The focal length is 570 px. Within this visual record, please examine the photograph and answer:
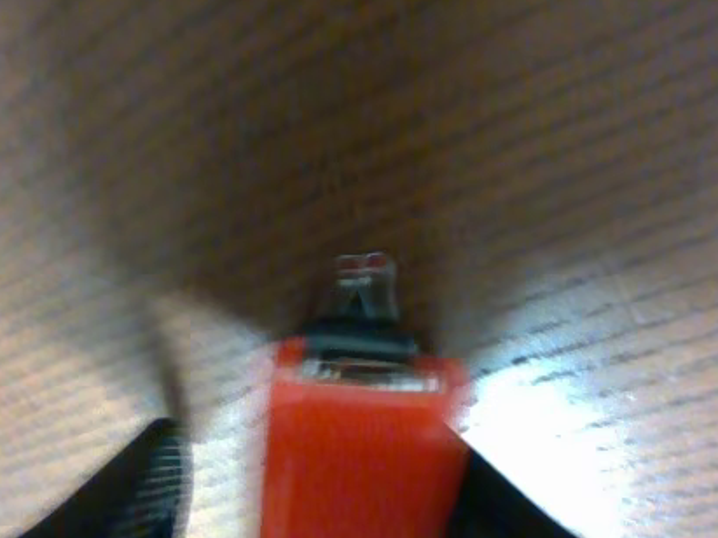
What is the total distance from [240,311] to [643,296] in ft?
0.193

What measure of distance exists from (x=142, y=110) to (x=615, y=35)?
5.9 cm

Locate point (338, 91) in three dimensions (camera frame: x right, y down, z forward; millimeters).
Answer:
(-3, -22, 71)

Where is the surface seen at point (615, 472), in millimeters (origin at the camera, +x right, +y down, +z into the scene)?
(43, 34, 102)

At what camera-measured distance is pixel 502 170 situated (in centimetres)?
7.6

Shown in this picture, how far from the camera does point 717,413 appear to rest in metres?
0.095

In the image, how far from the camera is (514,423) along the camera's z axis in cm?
9.7

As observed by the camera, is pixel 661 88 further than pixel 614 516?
No

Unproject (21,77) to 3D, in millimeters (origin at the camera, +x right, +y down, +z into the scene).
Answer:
(-45, -25, 70)

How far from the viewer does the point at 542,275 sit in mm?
83

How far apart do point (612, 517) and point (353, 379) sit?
0.205 feet

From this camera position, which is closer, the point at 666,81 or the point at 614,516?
the point at 666,81

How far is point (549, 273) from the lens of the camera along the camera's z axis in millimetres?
83

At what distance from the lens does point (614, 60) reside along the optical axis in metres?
0.069

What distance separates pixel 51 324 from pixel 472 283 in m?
0.068

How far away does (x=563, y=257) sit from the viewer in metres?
0.082

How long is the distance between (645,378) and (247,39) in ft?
0.251

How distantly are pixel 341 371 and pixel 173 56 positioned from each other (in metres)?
0.047

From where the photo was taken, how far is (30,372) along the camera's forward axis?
95 mm

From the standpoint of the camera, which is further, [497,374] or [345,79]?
[497,374]

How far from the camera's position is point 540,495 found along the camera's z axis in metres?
0.105
